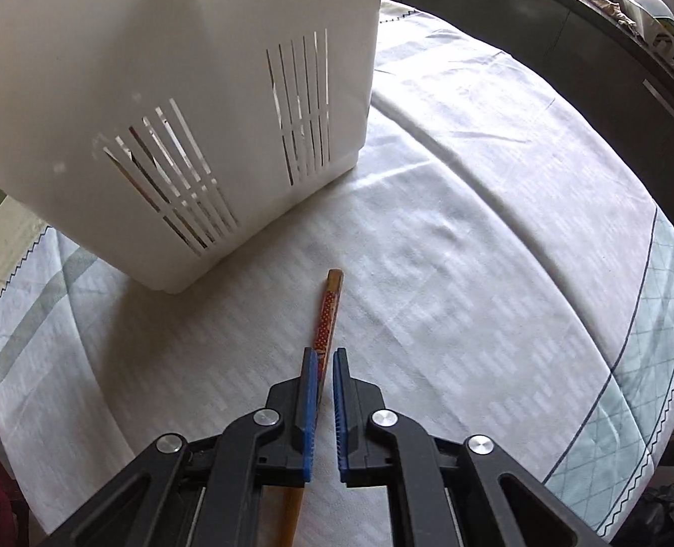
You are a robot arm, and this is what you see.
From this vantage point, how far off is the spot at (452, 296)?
146 millimetres
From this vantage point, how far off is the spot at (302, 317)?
143 millimetres
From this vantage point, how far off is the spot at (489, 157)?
179 millimetres
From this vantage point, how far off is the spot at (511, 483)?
52 millimetres
